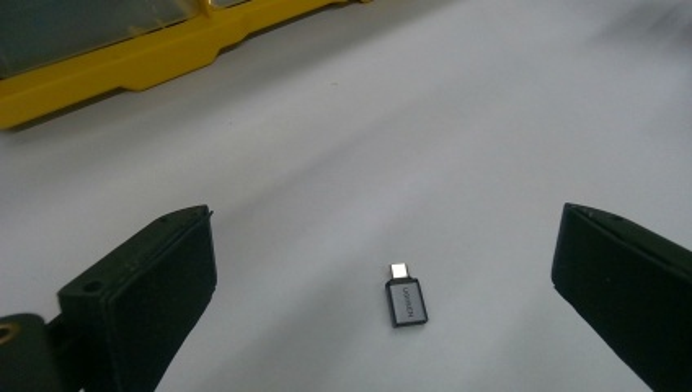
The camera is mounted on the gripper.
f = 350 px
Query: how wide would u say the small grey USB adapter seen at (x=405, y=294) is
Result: Around 1.3 centimetres, I'd say.
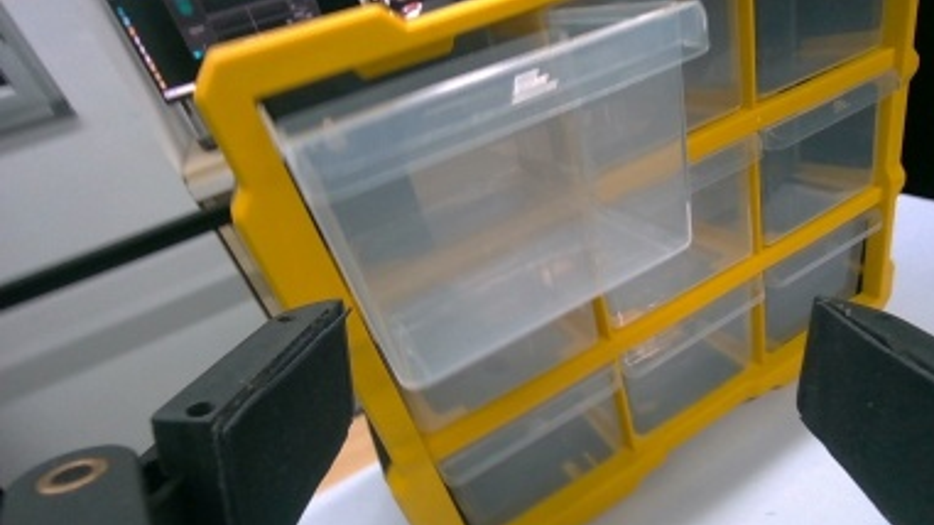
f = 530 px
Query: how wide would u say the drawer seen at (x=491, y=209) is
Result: Around 11.2 centimetres, I'd say.
